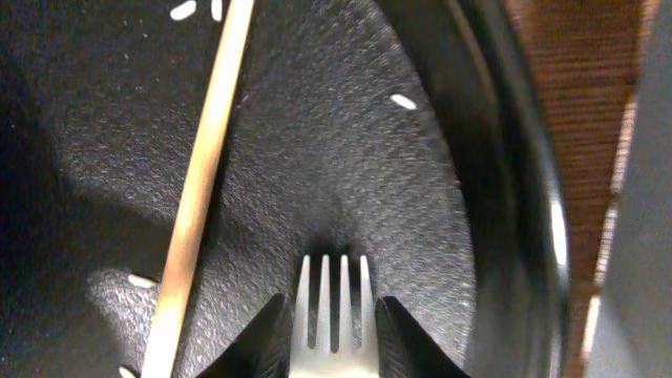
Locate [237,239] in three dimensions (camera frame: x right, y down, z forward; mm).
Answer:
(-27, 15, 98)

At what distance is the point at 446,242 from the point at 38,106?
0.382 feet

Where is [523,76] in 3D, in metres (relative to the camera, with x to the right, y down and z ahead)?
(0.048, -0.028, 0.086)

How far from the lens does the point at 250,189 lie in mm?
94

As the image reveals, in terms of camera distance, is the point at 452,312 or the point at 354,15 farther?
the point at 452,312

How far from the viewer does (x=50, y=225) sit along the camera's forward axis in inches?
3.75

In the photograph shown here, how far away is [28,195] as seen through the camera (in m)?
0.093

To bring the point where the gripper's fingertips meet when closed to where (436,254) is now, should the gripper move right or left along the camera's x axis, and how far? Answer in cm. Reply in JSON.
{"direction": "right", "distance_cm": 3.1}

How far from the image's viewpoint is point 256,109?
0.088 metres

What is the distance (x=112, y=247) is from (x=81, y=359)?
0.135 feet

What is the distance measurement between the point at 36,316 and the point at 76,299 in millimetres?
14

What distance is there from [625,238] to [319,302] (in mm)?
92

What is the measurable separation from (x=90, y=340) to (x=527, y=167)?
5.43 inches

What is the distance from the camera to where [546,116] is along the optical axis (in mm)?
91

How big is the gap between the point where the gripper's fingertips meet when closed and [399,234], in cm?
2.9

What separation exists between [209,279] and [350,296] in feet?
0.138

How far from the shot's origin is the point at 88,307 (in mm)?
102

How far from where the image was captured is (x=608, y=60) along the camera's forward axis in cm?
9.1

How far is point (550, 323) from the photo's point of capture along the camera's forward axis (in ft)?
0.318

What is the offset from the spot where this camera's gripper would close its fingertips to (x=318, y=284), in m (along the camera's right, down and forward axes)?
(-0.004, -0.007, 0.006)

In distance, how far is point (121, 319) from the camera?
0.103m

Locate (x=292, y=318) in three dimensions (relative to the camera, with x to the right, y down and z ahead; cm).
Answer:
(-1.2, 3.8, 10.0)

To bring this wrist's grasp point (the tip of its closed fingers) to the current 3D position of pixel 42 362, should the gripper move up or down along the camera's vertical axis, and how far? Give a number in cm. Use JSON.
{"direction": "down", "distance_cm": 2.0}
